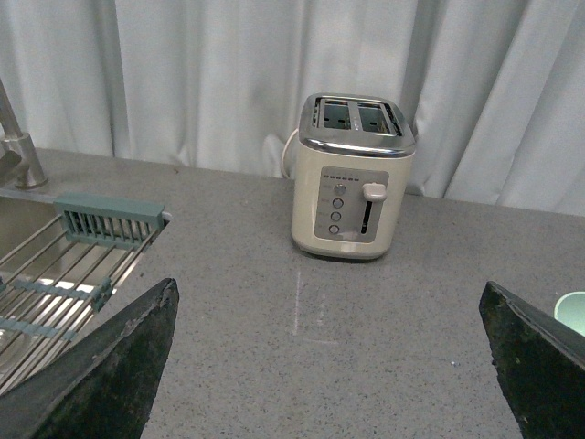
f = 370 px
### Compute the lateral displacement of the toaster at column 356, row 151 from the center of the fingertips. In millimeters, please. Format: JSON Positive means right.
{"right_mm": 67}

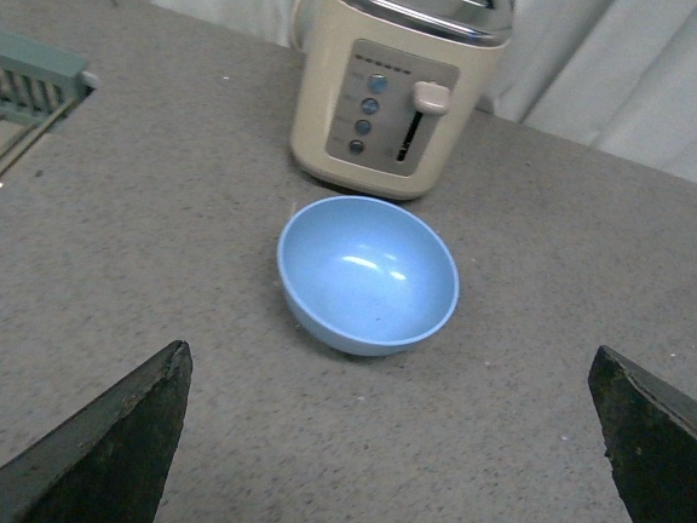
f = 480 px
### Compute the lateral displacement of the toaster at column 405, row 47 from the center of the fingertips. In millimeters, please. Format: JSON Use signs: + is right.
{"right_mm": 37}

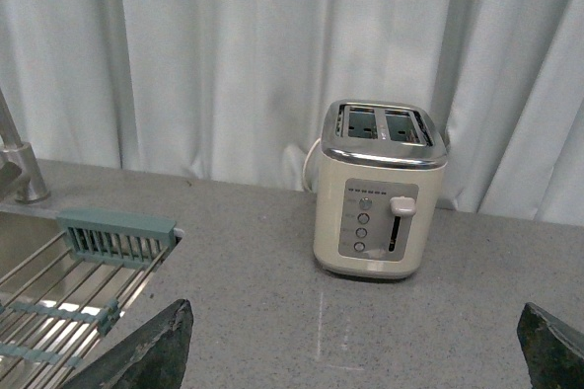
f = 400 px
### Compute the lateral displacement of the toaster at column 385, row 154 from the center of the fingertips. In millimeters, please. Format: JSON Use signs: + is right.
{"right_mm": 68}

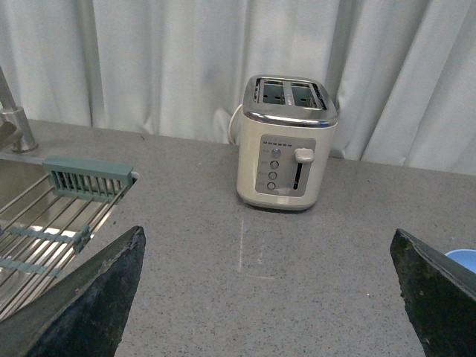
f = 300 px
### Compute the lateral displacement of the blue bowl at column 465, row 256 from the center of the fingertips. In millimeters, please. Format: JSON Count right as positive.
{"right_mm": 306}

